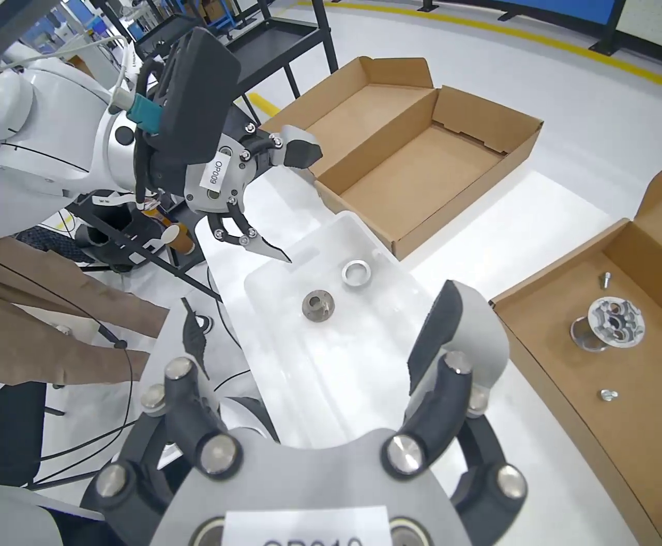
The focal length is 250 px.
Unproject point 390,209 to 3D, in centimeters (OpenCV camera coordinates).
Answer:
(12.7, -11.7, 45.9)

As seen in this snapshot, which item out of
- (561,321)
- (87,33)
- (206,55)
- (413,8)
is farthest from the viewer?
(87,33)

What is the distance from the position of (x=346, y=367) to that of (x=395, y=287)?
143mm

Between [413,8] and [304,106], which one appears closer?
[304,106]

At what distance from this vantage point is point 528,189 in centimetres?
39.4

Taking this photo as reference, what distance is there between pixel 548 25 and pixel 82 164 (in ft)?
7.609

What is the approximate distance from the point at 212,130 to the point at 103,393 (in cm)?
153.3

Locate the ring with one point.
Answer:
(356, 272)

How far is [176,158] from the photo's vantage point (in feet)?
0.469

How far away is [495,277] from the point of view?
354 millimetres

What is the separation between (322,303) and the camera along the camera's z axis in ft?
1.329

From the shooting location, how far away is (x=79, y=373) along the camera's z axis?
74.8 centimetres

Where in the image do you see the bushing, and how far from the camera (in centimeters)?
(318, 306), 40.6 centimeters

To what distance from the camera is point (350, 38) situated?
1.833m

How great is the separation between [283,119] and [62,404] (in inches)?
66.88

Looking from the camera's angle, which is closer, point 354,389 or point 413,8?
point 354,389

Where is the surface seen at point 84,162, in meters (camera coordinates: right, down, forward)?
(-0.208, -0.099, 0.207)

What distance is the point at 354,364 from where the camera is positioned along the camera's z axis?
0.367 meters

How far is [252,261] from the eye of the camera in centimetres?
50.5
